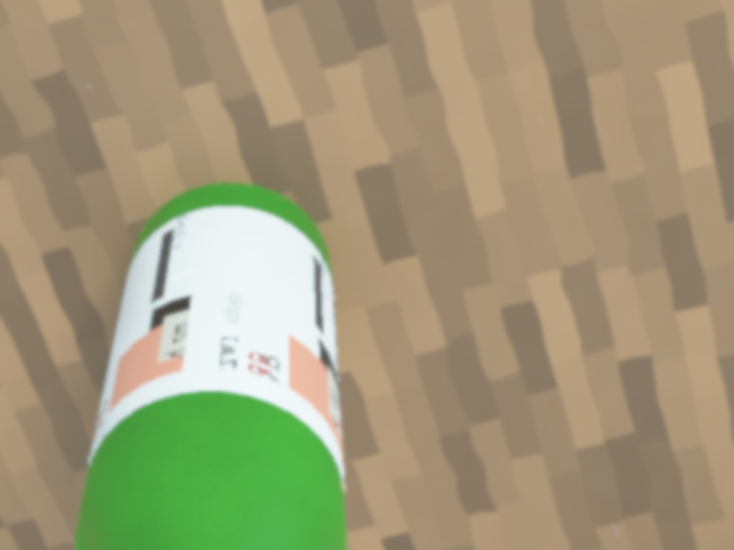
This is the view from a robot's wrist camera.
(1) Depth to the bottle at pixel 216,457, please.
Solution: Maybe 27.0 cm.
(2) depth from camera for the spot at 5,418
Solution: Somewhere near 40.7 cm.
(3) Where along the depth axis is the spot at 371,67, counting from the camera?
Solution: About 35.9 cm.
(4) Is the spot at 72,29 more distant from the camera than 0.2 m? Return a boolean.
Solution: true
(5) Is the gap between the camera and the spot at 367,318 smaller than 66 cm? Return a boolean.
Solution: true
